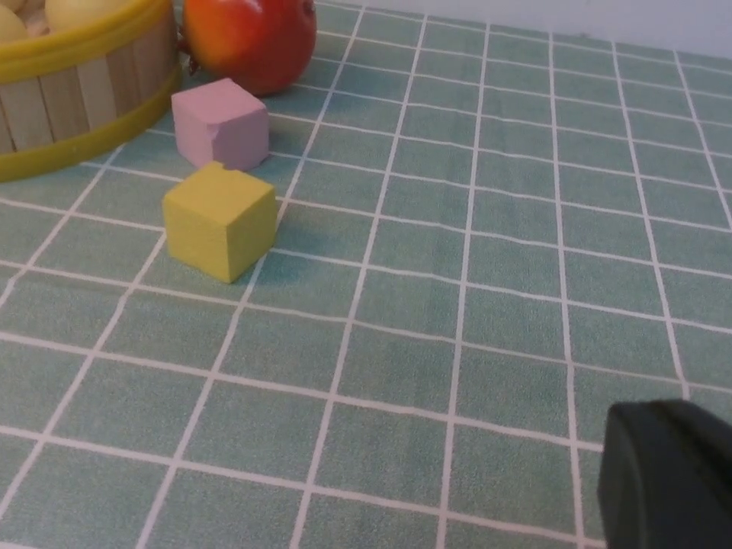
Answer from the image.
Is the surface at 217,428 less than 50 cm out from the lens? yes
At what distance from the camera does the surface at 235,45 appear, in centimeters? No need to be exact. 40 cm
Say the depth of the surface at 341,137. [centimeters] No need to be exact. 42 cm
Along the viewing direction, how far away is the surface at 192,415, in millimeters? 264 mm
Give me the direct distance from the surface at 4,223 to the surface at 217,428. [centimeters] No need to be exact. 16 cm
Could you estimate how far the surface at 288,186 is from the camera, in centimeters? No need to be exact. 38 cm
